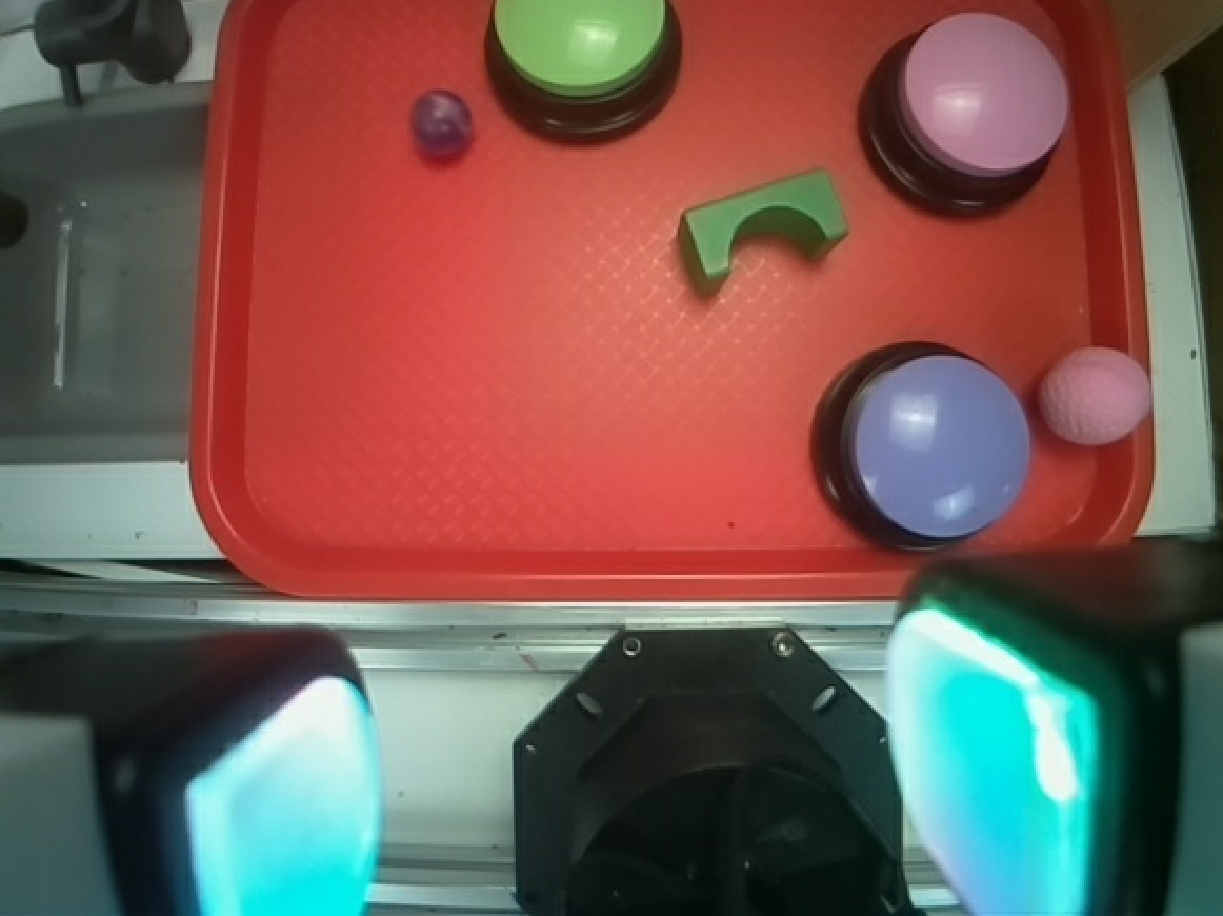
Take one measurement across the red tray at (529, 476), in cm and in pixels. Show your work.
Physical size ≈ 41.5 cm
Opposite edges: (201, 257), (1139, 257)
Size in the image = 1139 − 201 = 938 px
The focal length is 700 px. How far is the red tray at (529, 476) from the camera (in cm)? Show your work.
Depth = focal length × physical size ÷ size in the image = 700 × 41.5 ÷ 938 = 31.0 cm
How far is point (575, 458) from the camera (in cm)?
30.2
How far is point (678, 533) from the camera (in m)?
0.300
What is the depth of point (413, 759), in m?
0.291
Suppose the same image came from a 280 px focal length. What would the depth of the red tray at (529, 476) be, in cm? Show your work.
Depth = focal length × physical size ÷ size in the image = 280 × 41.5 ÷ 938 = 12.4 cm
